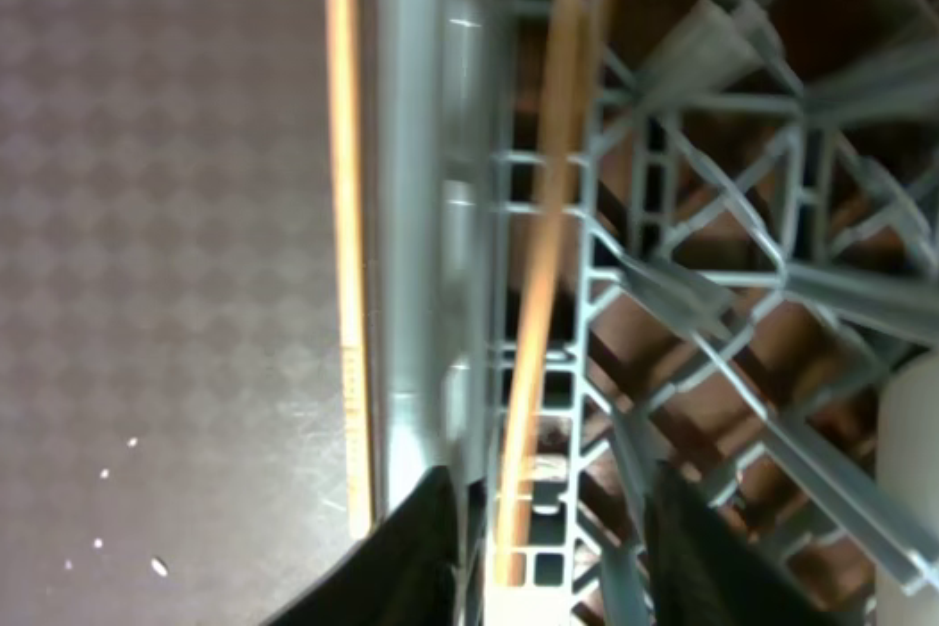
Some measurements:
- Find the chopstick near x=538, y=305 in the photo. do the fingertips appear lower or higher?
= lower
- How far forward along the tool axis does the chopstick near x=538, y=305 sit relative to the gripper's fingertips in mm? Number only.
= 99
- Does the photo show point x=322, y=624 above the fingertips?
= no
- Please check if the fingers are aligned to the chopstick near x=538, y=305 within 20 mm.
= yes
